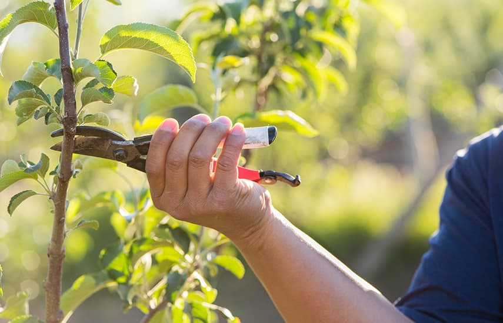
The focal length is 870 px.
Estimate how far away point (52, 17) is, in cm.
66.4
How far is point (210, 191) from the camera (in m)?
0.682
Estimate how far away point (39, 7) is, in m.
0.655
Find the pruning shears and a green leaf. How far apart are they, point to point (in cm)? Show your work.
Pruning shears: at (142, 143), depth: about 70.6 cm
Green leaf: at (150, 43), depth: about 67.1 cm
Gap across the image: about 7.7 cm
Depth gap = 70.6 - 67.1 = 3.5 cm
Total distance = sqrt(gap across the image^2 + depth gap^2) = sqrt(7.7^2 + 3.5^2) = 8.5 cm
